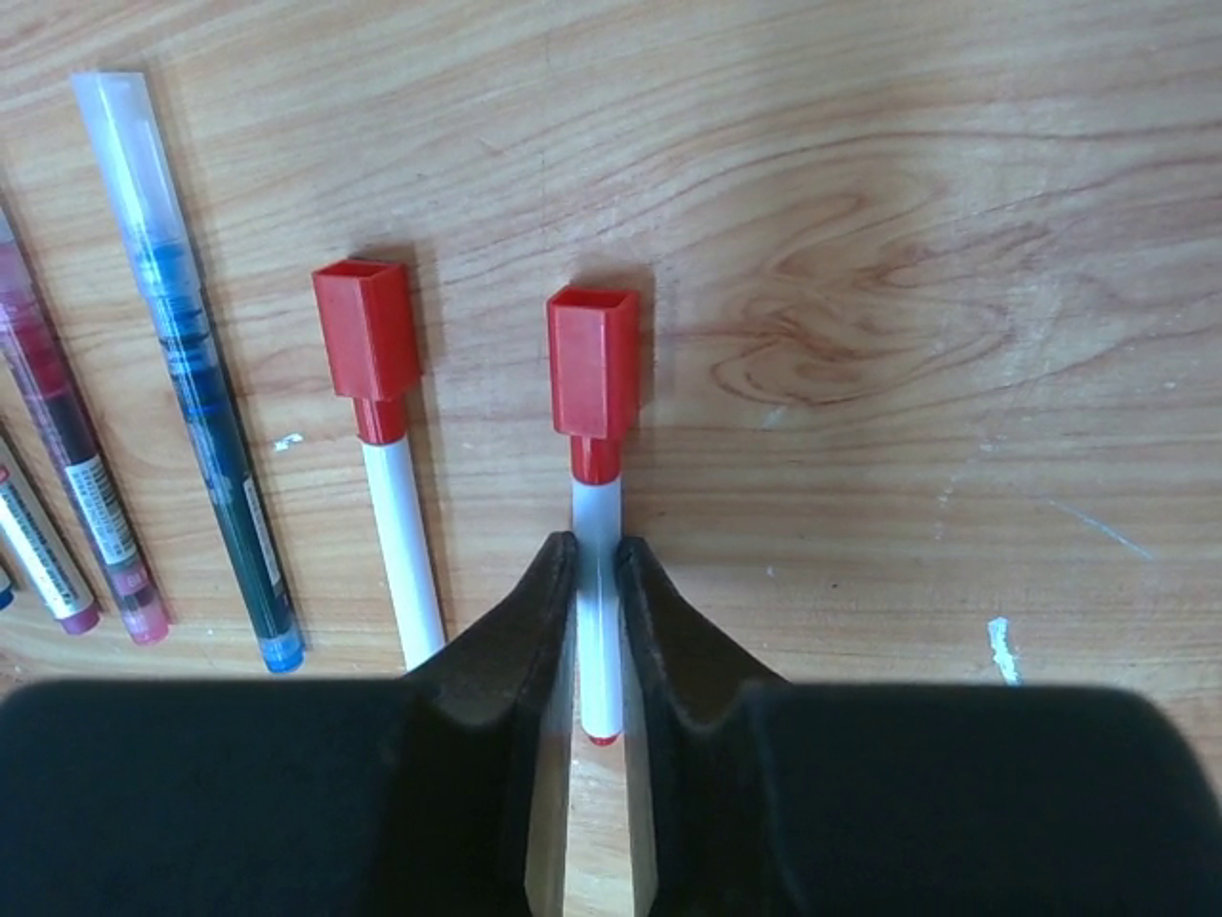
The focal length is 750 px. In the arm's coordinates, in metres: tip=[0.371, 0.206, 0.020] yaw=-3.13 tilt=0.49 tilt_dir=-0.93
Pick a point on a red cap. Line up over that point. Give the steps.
Red cap: at (363, 297)
Where the gripper would land: (582, 536)
Error right in the picture ≈ -0.034 m
Error up in the picture ≈ 0.050 m
Picture right, in the arm's axes = (cos(yaw), sin(yaw)) = (cos(-3.13), sin(-3.13)) = (-1.000, -0.012)
Picture up, in the arm's axes = (-sin(yaw), cos(yaw)) = (0.012, -1.000)
Move = error right × picture right + error up × picture up = -0.034 × (-1.000, -0.012) + 0.050 × (0.012, -1.000) = (0.035, -0.050) m
Target = tip + move = (0.371, 0.206) + (0.035, -0.050) = (0.406, 0.156) m
Length of the move = √(0.035² + (-0.050)²) = 0.061 m
Lined up before the move (within 0.02 m)? 0.061 ≥ 0.02, so no
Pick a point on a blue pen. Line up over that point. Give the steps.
Blue pen: at (111, 100)
Where the gripper would land: (582, 536)
Error right in the picture ≈ -0.085 m
Error up in the picture ≈ 0.081 m
Picture right, in the arm's axes = (cos(yaw), sin(yaw)) = (cos(-3.13), sin(-3.13)) = (-1.000, -0.012)
Picture up, in the arm's axes = (-sin(yaw), cos(yaw)) = (0.012, -1.000)
Move = error right × picture right + error up × picture up = -0.085 × (-1.000, -0.012) + 0.081 × (0.012, -1.000) = (0.086, -0.080) m
Target = tip + move = (0.371, 0.206) + (0.086, -0.080) = (0.457, 0.126) m
Length of the move = √(0.086² + (-0.080)²) = 0.117 m
Lined up before the move (within 0.02 m)? 0.117 ≥ 0.02, so no
